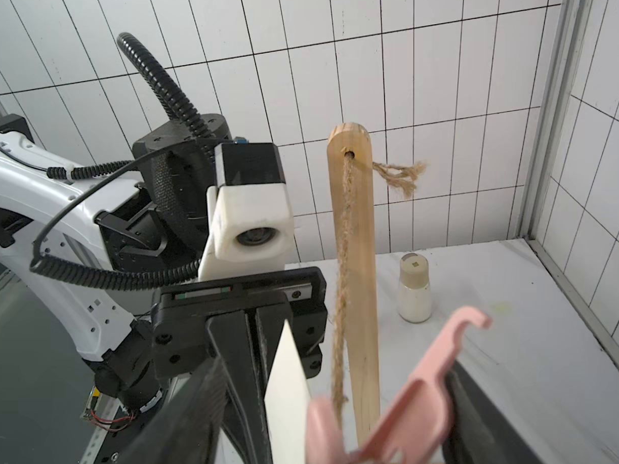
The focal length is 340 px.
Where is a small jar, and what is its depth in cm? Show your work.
Pixel: (414, 300)
Endpoints: (414, 253), (414, 322)
Size in the image = 322 − 253 = 69 px
Real size ≈ 12.5 cm
Distance = focal length × real size ÷ size in the image = 340 × 12.5 ÷ 69 = 61.6 cm
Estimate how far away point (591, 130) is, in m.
0.570
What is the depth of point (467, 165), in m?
0.715
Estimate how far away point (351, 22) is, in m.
0.570
